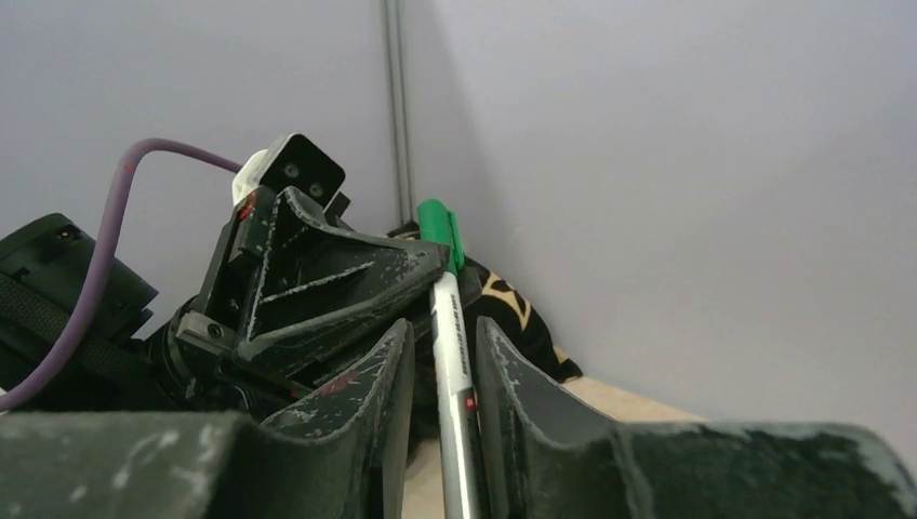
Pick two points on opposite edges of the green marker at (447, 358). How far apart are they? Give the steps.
Physical size ≈ 1.0 cm
Opposite edges: (434, 360), (469, 357)
Apparent size = √((469 - 434)² + (360 - 357)²) = 35 px
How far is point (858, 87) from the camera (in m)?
0.525
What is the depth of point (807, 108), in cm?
55.8
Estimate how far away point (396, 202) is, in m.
0.987
